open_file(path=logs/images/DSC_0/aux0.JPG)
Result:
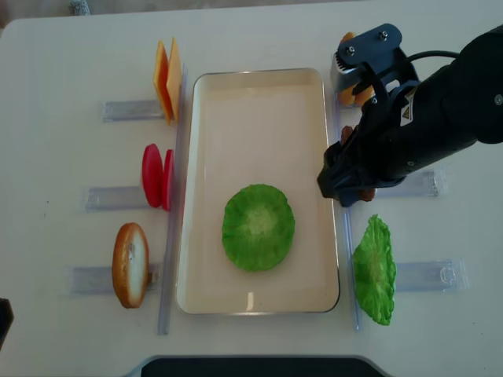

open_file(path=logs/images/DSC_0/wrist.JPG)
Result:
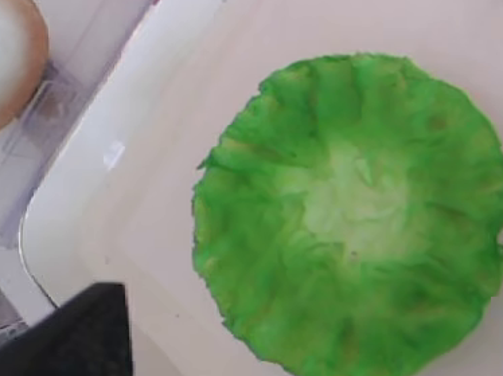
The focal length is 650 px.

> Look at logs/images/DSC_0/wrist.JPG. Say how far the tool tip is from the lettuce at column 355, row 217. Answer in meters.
That's about 0.113 meters.
